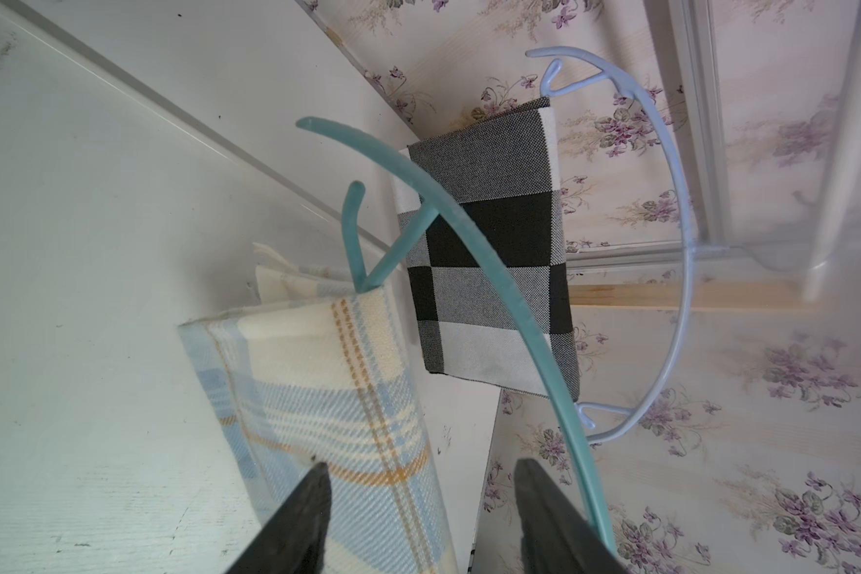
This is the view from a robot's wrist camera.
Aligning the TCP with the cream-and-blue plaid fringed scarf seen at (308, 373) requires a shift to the left.
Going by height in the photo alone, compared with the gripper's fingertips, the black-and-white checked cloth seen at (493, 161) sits higher.
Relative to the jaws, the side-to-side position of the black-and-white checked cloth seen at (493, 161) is 2.8 inches to the right.
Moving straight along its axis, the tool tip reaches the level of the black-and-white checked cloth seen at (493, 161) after 12.0 inches.
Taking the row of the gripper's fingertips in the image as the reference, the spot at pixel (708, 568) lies below it.
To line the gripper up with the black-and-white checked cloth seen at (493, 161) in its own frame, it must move 1.7 inches up.
